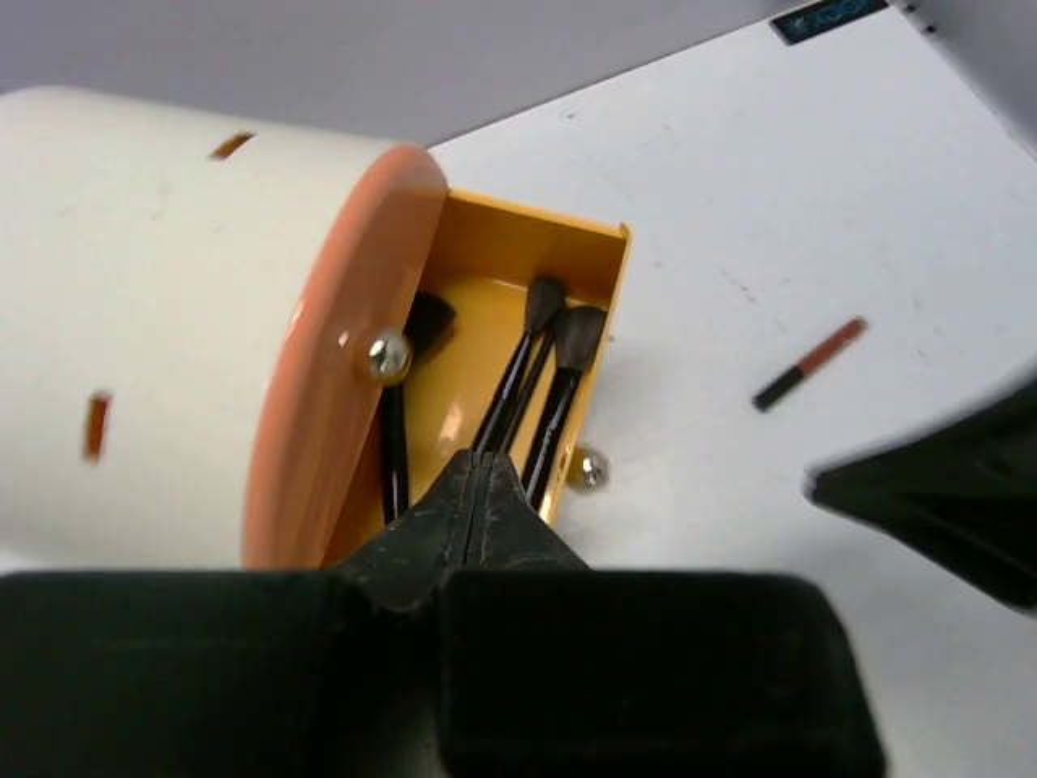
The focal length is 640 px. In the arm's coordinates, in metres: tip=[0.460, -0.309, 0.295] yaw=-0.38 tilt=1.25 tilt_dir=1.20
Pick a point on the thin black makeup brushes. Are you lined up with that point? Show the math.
Thin black makeup brushes: at (509, 376)
Where the gripper would land, going straight down: (516, 575)
Offset right in the image ≈ 0.000 m
Offset up in the image ≈ 0.095 m
Image right, in the arm's axes = (cos(yaw), sin(yaw)) = (cos(-0.38), sin(-0.38)) = (0.929, -0.371)
Image up, in the arm's axes = (-sin(yaw), cos(yaw)) = (0.371, 0.929)
Move = offset right × image right + offset up × image up = 0.000 × (0.929, -0.371) + 0.095 × (0.371, 0.929) = (0.035, 0.088) m
New position = tip + move = (0.460, -0.309) + (0.035, 0.088) = (0.495, -0.221) m
Length of the move = √(0.035² + 0.088²) = 0.095 m
Lined up (within 0.02 m)? 0.095 ≥ 0.02, so no
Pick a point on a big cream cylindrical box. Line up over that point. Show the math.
Big cream cylindrical box: at (162, 308)
Where the gripper would land, going straight down: (516, 575)
Offset right in the image ≈ -0.107 m
Offset up in the image ≈ 0.061 m
Image right, in the arm's axes = (cos(yaw), sin(yaw)) = (cos(-0.38), sin(-0.38)) = (0.929, -0.371)
Image up, in the arm's axes = (-sin(yaw), cos(yaw)) = (0.371, 0.929)
Move = offset right × image right + offset up × image up = -0.107 × (0.929, -0.371) + 0.061 × (0.371, 0.929) = (-0.077, 0.096) m
New position = tip + move = (0.460, -0.309) + (-0.077, 0.096) = (0.383, -0.213) m
Length of the move = √((-0.077)² + 0.096²) = 0.123 m
Lined up before the move (within 0.02 m)? 0.123 ≥ 0.02, so no
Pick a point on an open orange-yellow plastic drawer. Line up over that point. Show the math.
Open orange-yellow plastic drawer: at (503, 250)
Where the gripper would land, going straight down: (516, 575)
Offset right in the image ≈ -0.003 m
Offset up in the image ≈ 0.155 m
Image right, in the arm's axes = (cos(yaw), sin(yaw)) = (cos(-0.38), sin(-0.38)) = (0.929, -0.371)
Image up, in the arm's axes = (-sin(yaw), cos(yaw)) = (0.371, 0.929)
Move = offset right × image right + offset up × image up = -0.003 × (0.929, -0.371) + 0.155 × (0.371, 0.929) = (0.055, 0.145) m
New position = tip + move = (0.460, -0.309) + (0.055, 0.145) = (0.515, -0.164) m
Length of the move = √(0.055² + 0.145²) = 0.155 m
Lined up before the move (within 0.02 m)? 0.155 ≥ 0.02, so no
